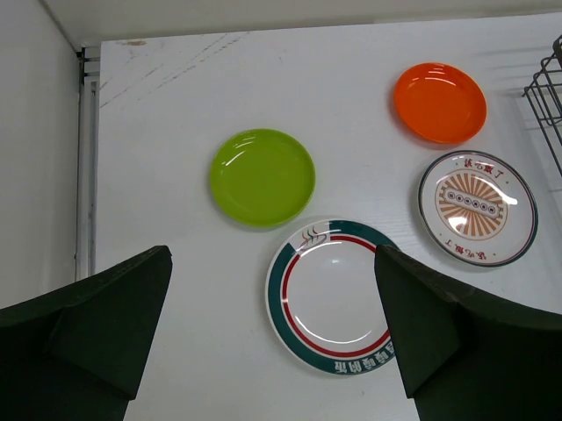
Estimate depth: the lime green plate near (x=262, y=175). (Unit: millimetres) 503 mm
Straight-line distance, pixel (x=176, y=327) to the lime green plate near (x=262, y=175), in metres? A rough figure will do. 0.24 m
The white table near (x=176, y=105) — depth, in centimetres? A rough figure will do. 54 cm
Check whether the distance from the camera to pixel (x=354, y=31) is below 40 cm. nope
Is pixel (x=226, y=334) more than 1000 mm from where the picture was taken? nope
